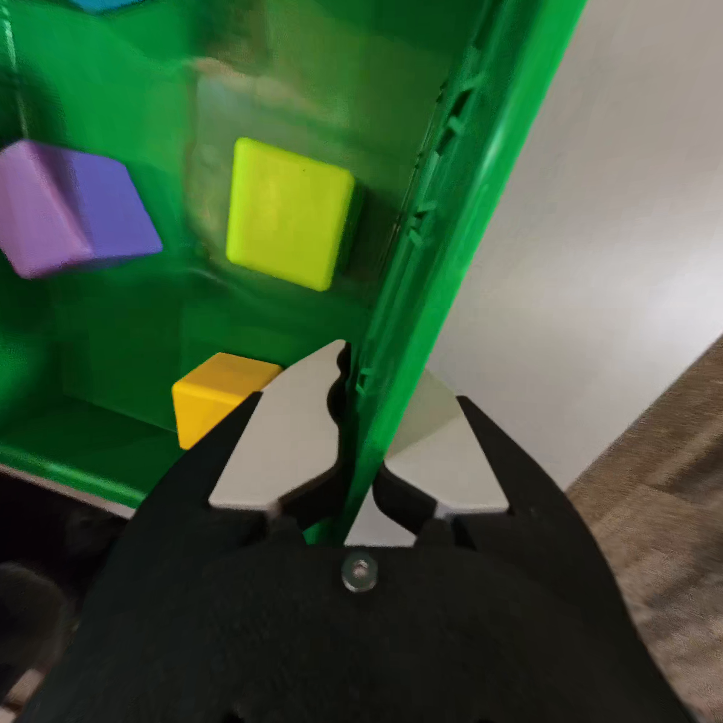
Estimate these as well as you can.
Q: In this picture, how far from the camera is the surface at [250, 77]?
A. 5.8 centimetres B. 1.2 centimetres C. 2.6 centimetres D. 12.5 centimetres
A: D
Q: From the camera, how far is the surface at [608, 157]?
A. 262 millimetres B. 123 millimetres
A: B
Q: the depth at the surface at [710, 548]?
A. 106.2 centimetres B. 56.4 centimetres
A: A
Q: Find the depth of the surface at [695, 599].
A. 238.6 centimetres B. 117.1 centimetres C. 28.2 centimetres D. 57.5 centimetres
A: B
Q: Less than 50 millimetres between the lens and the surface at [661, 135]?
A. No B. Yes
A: A
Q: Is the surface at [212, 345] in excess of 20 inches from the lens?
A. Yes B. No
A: B
